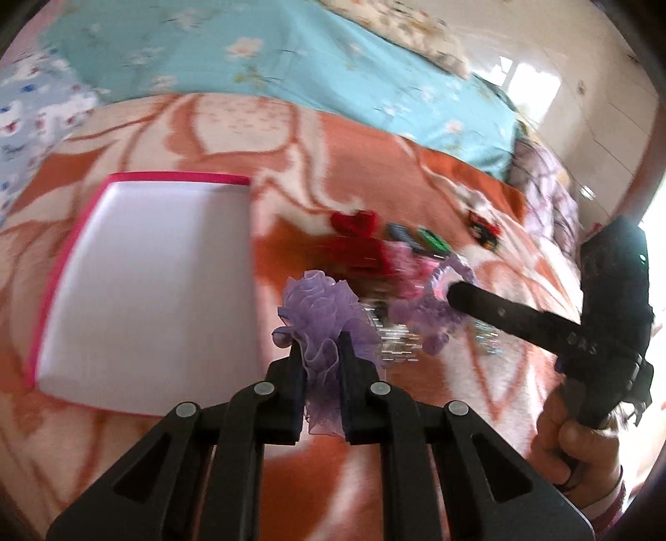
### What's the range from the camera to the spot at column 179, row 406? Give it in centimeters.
6.6 centimeters

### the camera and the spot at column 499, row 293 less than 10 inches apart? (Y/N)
N

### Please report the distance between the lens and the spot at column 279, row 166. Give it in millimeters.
396 millimeters

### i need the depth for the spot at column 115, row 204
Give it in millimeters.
245 millimeters

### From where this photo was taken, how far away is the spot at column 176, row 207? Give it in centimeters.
27.6 centimeters

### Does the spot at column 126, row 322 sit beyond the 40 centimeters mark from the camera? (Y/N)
N

